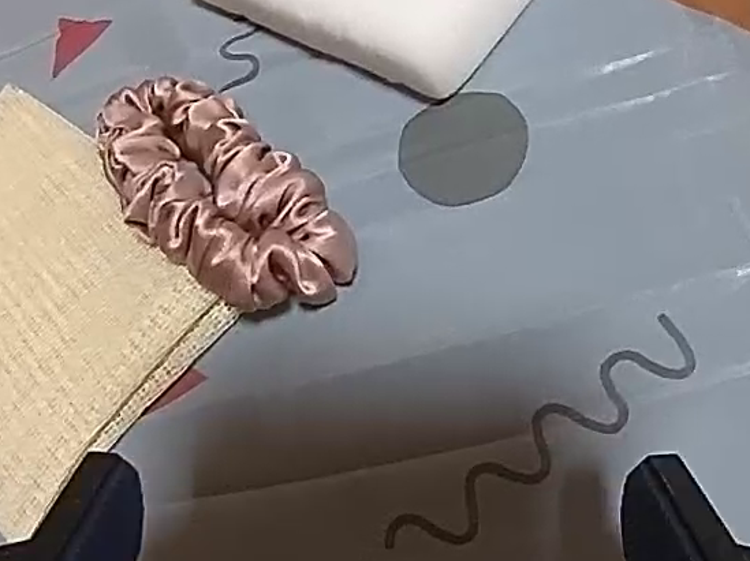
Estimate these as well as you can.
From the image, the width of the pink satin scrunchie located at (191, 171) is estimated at 3 cm.
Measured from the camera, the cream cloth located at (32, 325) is 20 cm away.
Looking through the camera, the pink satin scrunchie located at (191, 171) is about 19 cm away.
